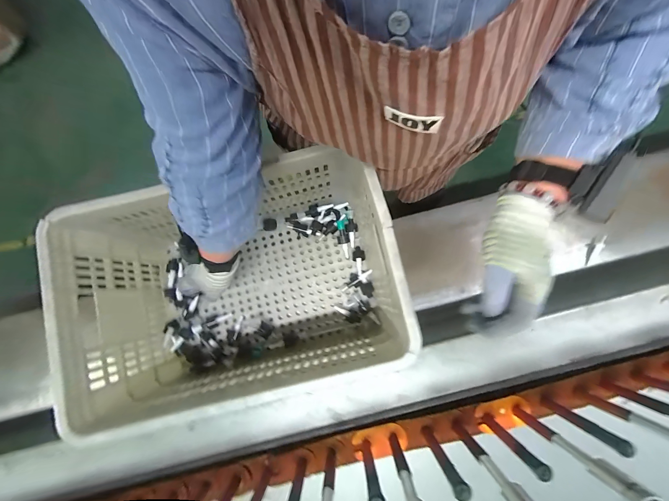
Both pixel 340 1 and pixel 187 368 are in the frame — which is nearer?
pixel 340 1

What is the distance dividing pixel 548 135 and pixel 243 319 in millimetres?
645

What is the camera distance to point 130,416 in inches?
16.41

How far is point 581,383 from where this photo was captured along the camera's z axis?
0.461 m

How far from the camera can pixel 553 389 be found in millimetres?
462

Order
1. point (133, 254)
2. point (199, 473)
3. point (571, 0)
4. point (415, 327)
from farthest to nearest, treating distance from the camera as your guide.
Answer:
point (133, 254) → point (199, 473) → point (415, 327) → point (571, 0)

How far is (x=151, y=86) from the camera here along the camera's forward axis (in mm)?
234

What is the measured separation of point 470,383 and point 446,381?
0.040 meters

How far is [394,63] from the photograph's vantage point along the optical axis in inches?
7.59

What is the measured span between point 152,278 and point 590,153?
0.785m

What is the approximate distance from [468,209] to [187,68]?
688 millimetres

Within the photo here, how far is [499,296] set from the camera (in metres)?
0.308

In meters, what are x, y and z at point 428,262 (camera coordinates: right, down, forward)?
(0.237, 0.031, 0.712)

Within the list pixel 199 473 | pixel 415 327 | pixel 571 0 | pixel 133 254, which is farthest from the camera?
pixel 133 254

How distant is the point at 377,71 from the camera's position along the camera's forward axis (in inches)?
7.81

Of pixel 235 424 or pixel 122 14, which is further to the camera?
pixel 235 424

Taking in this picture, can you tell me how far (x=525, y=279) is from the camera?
0.297 metres

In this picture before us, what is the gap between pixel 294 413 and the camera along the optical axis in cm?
48.6

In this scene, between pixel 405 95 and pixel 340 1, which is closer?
pixel 340 1

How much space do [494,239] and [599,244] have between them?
57.4 cm

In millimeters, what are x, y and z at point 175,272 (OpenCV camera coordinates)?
(-380, 54, 675)

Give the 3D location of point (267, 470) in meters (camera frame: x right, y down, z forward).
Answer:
(-0.107, 0.349, 0.446)

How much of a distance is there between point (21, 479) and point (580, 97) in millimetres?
934
